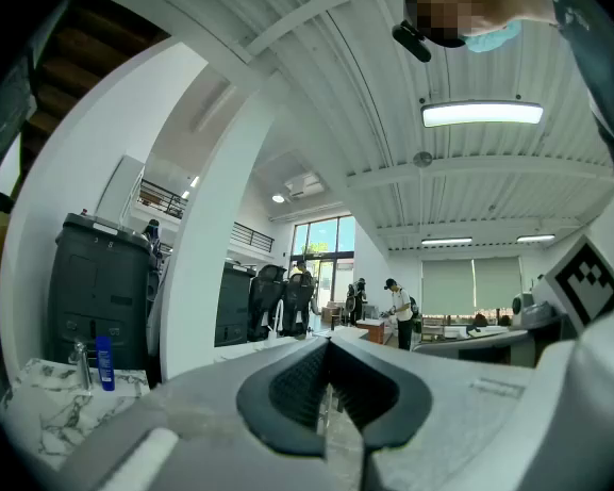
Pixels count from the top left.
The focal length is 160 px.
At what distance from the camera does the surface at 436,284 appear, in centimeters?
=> 406.7 cm.
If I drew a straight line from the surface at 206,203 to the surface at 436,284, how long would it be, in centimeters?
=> 586.7 cm.
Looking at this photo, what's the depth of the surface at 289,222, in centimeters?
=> 804.6 cm.
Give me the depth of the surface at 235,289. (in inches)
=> 42.1 in.
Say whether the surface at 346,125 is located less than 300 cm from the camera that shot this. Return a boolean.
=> True
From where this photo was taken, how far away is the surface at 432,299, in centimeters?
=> 400.6 cm.
